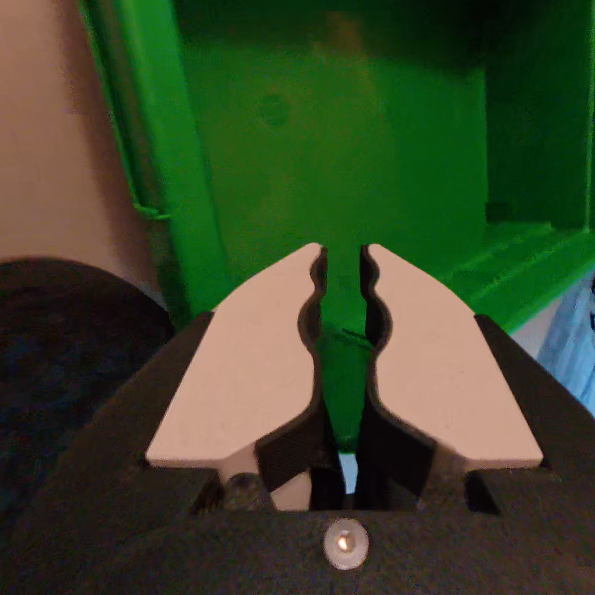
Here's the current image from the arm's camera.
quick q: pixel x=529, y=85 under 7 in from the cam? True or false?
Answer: false
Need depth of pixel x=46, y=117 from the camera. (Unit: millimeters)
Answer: 144
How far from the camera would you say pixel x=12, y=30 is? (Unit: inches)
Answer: 5.3
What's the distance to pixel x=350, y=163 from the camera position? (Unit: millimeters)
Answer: 222
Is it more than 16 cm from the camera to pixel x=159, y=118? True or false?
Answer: false
